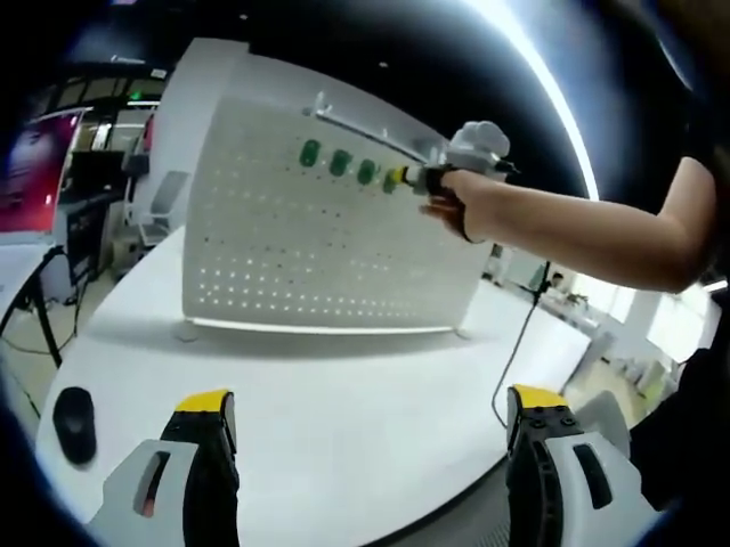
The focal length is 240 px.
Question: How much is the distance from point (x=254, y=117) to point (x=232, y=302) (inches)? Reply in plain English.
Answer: Looks like 12 inches.

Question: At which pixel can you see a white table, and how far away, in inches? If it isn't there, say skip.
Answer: (x=341, y=398), 13 inches

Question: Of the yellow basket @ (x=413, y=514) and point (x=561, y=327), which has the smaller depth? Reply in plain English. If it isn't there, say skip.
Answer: skip

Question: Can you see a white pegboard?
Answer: Yes

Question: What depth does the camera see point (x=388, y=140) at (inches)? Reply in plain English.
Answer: The depth is 91 inches.

